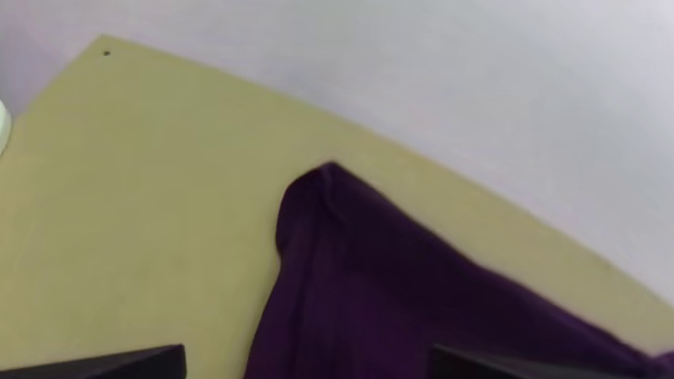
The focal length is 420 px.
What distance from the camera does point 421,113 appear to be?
0.504 m

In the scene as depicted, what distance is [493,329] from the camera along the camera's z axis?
298 millimetres

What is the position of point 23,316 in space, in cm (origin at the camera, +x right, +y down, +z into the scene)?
(-18.7, 7.0, 19.1)

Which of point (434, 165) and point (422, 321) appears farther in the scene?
point (434, 165)

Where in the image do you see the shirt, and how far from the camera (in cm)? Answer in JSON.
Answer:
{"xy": [347, 281], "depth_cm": 27.7}

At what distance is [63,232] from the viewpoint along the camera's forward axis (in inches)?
9.15

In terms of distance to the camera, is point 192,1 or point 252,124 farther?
point 192,1

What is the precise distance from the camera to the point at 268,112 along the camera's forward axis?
35.9 centimetres

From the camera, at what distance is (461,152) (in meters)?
0.528

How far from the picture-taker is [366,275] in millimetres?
285

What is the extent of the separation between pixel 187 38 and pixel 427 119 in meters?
0.316

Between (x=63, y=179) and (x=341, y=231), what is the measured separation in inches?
8.10

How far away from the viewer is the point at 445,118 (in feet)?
1.643

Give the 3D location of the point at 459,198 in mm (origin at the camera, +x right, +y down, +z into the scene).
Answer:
(114, 6, 381)

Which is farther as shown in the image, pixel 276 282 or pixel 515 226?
pixel 515 226

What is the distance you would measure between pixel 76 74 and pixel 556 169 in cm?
56.0

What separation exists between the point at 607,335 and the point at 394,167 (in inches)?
11.27

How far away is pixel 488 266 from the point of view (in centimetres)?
34.5
